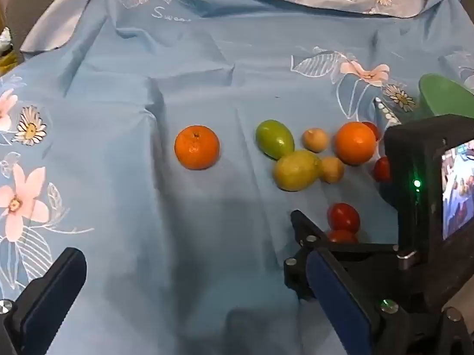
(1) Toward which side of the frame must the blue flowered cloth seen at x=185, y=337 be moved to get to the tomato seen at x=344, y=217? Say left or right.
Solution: right
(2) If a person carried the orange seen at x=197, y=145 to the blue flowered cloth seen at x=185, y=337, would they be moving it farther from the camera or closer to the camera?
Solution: closer
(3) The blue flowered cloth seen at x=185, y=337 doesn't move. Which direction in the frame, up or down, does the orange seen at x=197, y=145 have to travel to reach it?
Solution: down
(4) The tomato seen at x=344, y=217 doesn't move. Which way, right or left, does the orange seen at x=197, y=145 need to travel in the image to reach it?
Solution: right
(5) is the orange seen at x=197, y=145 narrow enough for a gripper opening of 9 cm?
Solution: Yes.
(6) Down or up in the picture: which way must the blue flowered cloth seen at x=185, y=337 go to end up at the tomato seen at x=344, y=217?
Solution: up
